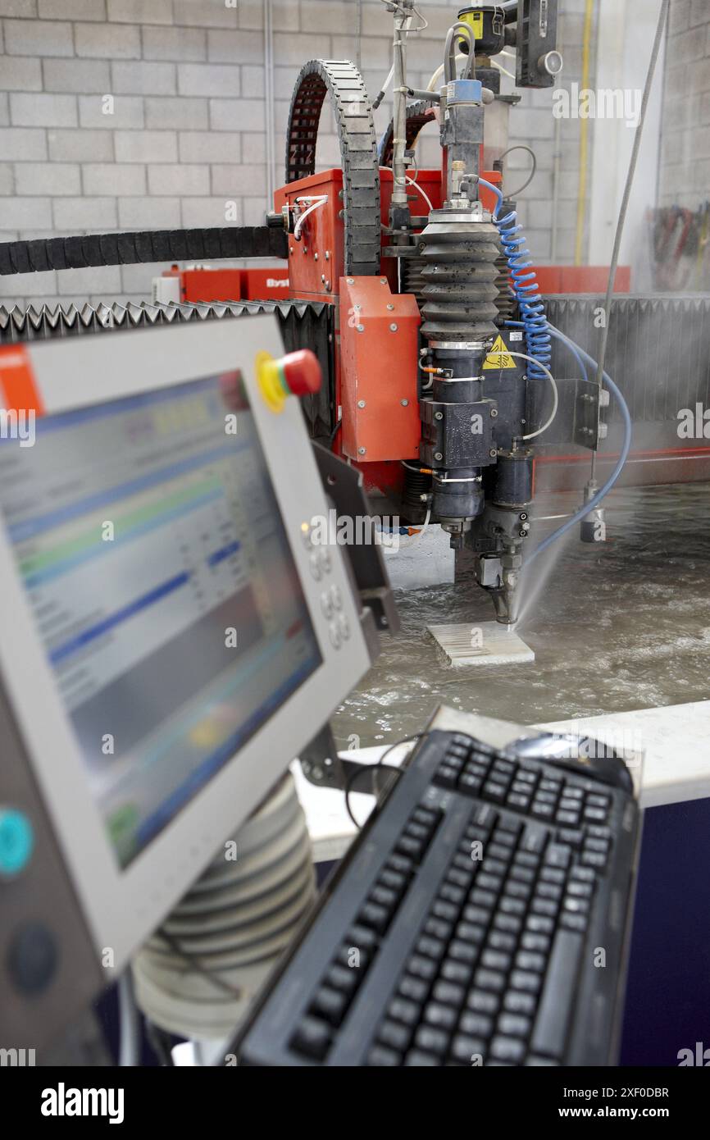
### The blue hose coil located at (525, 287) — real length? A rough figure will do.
0.3 metres

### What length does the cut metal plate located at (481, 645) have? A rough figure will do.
0.2 metres

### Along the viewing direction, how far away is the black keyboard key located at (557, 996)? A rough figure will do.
1.0 metres

